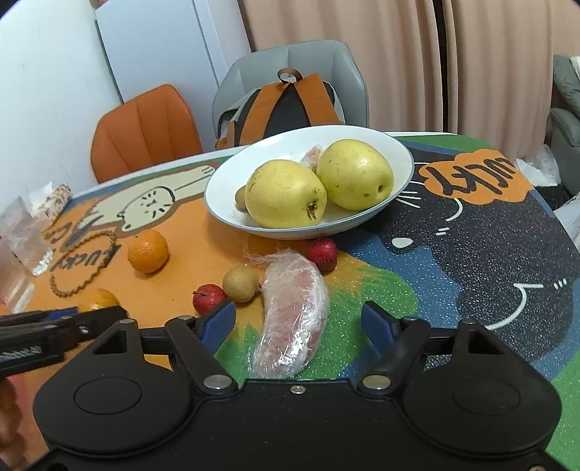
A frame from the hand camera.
Say which is more distant from the camera: the white bowl at (398, 152) or the colourful cat-print mat at (471, 232).
The white bowl
Say which is more distant from the camera: the brown longan at (239, 283) or the plastic-wrapped pink fruit at (293, 311).
The brown longan
Say which is more distant from the camera: the spot at pixel (347, 123) or the spot at pixel (195, 285).
The spot at pixel (347, 123)
Say which is more distant from the camera: the spot at pixel (297, 80) or the spot at pixel (289, 290).
The spot at pixel (297, 80)
Say which is more distant from the camera: the spot at pixel (356, 333) or the spot at pixel (158, 42).
The spot at pixel (158, 42)
